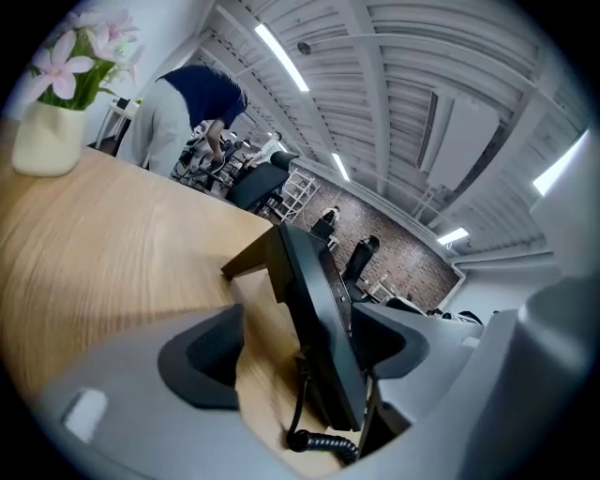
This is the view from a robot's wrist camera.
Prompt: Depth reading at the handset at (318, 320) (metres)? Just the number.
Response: 0.091

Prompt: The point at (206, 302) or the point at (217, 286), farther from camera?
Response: point at (217, 286)

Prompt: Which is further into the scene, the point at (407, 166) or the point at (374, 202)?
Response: point at (374, 202)

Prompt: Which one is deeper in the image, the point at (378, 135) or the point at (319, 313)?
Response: point at (378, 135)

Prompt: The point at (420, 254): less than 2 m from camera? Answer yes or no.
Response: No

